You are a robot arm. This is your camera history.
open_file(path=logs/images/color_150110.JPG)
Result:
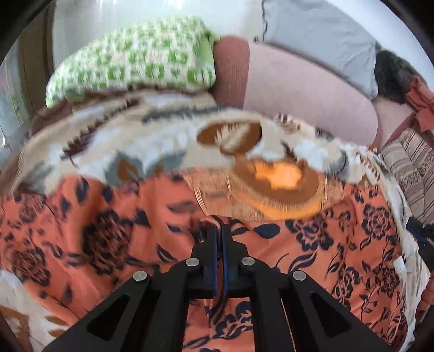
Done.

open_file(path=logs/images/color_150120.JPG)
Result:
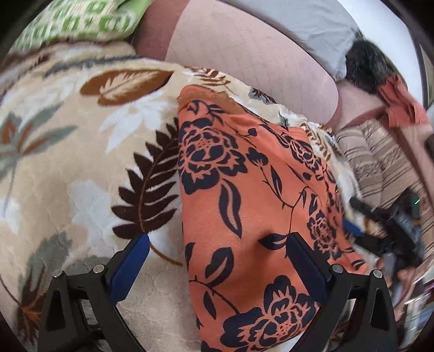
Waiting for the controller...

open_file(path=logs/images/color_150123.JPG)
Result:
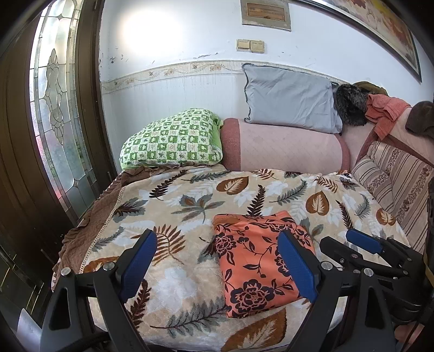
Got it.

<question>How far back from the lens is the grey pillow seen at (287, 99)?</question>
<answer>79.2 centimeters</answer>
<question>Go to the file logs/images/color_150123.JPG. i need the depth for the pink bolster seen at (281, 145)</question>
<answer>79.7 centimeters</answer>
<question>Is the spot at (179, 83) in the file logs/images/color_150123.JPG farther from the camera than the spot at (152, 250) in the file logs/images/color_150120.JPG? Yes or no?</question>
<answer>yes</answer>
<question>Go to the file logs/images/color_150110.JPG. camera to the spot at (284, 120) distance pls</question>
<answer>40.4 centimeters</answer>
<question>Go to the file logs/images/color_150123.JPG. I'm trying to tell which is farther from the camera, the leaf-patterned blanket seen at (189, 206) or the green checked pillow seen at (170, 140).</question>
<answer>the green checked pillow</answer>
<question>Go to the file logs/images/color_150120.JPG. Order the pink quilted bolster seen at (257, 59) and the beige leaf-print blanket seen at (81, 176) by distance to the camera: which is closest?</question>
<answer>the beige leaf-print blanket</answer>
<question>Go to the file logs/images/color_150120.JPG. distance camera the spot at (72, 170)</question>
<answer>11.4 centimeters</answer>
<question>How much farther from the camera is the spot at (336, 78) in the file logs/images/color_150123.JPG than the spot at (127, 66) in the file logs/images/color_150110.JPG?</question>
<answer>48.9 centimeters</answer>
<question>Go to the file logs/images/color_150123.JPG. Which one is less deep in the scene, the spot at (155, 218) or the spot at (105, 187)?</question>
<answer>the spot at (155, 218)</answer>
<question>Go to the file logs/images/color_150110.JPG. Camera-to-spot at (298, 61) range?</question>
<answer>37.8 centimeters</answer>
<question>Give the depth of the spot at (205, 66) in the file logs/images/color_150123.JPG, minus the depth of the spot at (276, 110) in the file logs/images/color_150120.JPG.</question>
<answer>48.3 centimeters</answer>
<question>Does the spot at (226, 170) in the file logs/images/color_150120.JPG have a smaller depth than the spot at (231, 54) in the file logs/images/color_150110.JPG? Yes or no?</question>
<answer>yes</answer>
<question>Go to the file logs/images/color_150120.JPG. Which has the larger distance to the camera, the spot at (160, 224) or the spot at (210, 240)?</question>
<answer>the spot at (160, 224)</answer>
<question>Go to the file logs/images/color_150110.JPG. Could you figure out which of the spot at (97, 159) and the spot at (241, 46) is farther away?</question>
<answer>the spot at (241, 46)</answer>
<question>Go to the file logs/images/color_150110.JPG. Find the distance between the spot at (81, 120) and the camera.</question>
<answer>23.8 centimeters</answer>
